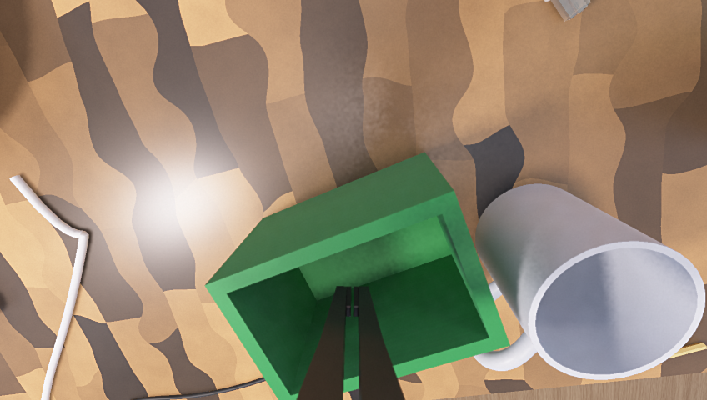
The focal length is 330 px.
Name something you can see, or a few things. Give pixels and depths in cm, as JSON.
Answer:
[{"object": "mug", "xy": [591, 298], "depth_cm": 20.0}, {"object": "bin", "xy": [389, 264], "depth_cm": 24.2}]

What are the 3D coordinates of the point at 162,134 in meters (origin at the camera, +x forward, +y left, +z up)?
(0.225, 0.128, 0.044)

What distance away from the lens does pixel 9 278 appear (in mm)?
271

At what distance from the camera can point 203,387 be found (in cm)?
29.6

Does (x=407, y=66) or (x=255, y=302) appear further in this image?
(x=407, y=66)

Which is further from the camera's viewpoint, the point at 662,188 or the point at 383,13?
the point at 662,188

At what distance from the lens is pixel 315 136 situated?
218 millimetres

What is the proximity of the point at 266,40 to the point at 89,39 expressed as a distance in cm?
11.2

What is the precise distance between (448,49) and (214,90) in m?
0.147

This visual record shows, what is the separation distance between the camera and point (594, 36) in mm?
190

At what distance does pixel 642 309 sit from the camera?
17.2cm

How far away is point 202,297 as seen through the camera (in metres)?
0.265

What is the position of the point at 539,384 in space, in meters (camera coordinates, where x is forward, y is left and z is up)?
(0.271, -0.152, -0.150)

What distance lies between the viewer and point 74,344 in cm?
28.9

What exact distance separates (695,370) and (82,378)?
20.18 inches

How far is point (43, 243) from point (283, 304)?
0.206 m

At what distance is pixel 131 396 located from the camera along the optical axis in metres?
0.305
